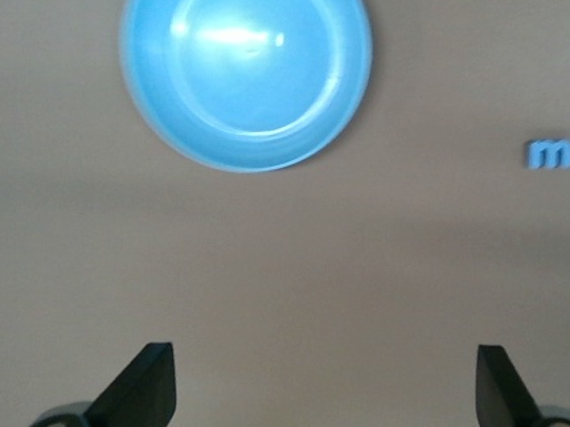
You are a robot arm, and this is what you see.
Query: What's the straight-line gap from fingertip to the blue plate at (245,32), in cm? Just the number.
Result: 33.1
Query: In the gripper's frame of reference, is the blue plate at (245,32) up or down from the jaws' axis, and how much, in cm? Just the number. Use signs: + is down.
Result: -16.2
